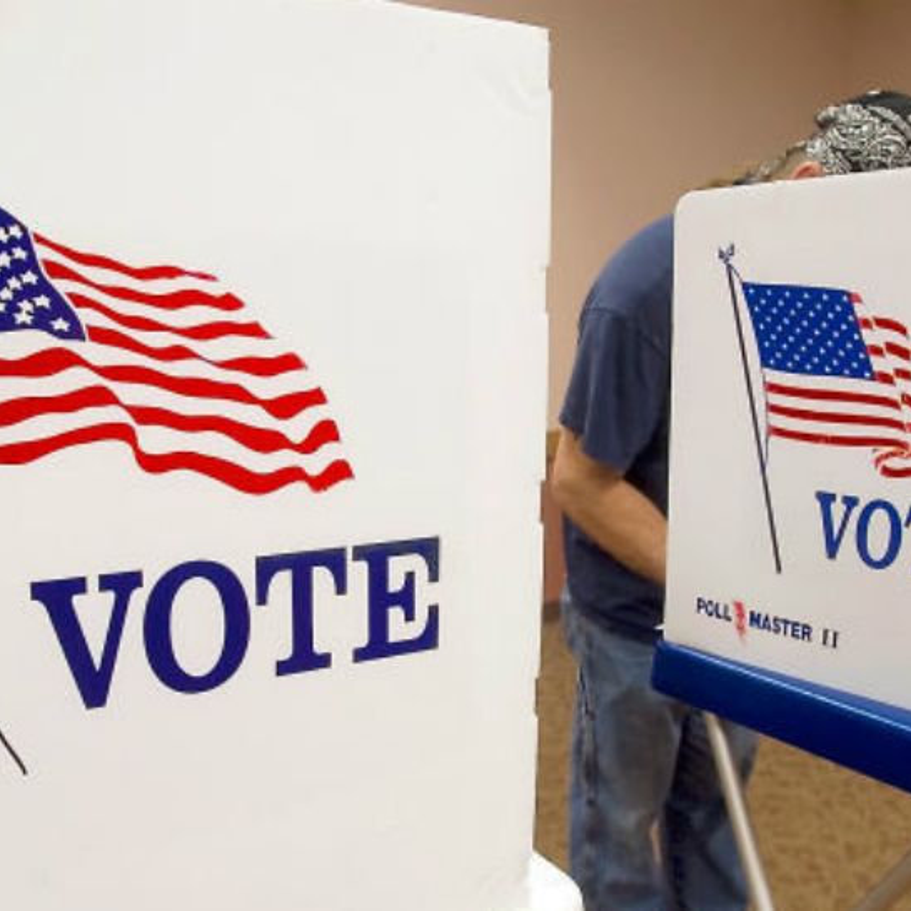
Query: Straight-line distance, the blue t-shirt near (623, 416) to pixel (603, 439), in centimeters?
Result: 4.3
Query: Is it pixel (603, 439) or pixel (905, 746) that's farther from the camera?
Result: pixel (603, 439)
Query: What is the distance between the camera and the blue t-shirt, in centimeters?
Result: 174.5
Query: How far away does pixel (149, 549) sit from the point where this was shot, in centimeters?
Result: 74.1
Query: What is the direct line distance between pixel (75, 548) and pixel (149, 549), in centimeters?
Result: 4.2
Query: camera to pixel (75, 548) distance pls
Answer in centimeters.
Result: 72.2
